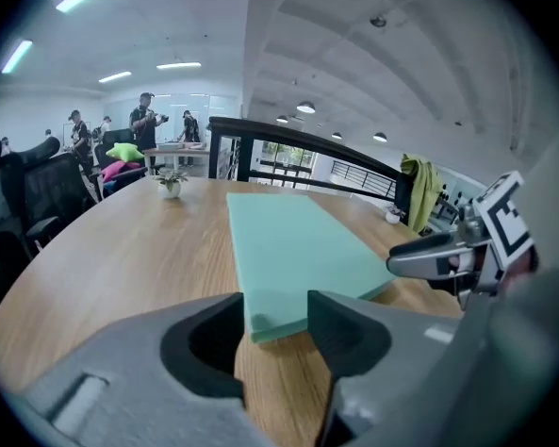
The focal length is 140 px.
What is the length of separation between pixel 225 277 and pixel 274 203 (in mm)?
210

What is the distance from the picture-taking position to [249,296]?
127mm

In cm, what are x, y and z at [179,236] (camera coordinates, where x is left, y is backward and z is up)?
(17.8, -22.1, -2.3)

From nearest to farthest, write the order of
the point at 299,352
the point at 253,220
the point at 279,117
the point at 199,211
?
the point at 299,352, the point at 253,220, the point at 199,211, the point at 279,117

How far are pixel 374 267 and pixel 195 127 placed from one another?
513.0 cm

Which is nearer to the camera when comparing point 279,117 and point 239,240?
point 239,240

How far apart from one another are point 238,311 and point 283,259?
0.087 m

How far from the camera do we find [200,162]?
14.094ft

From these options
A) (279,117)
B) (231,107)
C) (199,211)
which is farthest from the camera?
(279,117)

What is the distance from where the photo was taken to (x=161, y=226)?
0.230 m

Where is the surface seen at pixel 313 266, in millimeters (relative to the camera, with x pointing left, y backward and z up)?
(-41, -166, -52)

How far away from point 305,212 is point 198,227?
9.10 inches

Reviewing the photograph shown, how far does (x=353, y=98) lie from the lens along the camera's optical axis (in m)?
3.684

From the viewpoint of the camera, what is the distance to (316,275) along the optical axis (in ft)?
0.487

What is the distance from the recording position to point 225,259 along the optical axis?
0.672ft

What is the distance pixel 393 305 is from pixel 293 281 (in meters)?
0.183

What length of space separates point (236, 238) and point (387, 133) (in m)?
7.218

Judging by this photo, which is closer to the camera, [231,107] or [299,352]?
[299,352]

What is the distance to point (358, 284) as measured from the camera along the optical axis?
0.140m

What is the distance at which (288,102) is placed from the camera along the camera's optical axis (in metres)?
4.826

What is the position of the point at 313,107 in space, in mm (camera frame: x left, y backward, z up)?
(-954, -3225, 3227)

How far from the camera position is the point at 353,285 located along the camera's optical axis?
0.449ft

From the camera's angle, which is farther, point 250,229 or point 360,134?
point 360,134
